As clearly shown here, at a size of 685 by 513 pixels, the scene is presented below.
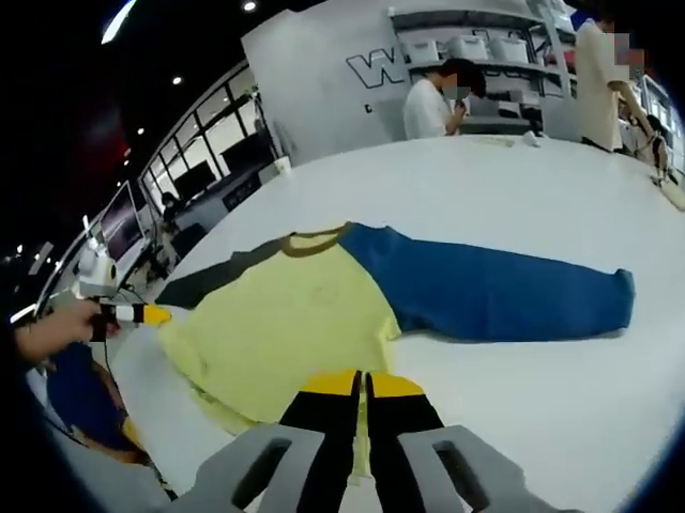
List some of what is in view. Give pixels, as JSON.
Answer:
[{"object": "brown collar", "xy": [315, 245]}]

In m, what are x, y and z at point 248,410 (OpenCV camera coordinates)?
(-0.070, 0.099, 0.121)

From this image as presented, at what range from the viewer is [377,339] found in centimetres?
14.2

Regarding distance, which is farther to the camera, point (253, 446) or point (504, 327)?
point (504, 327)

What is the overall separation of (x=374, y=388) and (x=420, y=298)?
87 millimetres

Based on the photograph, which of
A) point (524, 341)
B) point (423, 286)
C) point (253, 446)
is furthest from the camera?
point (423, 286)

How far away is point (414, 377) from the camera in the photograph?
0.119 m

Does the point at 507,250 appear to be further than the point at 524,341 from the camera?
Yes

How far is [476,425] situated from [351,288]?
0.134 m

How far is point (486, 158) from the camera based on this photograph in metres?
0.290

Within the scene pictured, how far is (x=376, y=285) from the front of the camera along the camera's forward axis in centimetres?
17.4

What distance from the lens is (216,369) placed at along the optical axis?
147 millimetres

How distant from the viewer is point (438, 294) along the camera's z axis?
15.6cm

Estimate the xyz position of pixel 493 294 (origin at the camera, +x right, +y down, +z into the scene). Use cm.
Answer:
(10.6, 2.1, 14.3)

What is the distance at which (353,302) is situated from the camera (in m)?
0.167

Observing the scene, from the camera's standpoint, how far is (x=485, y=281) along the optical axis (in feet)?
0.499

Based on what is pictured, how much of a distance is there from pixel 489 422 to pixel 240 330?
0.637ft

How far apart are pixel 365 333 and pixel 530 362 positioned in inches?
4.53
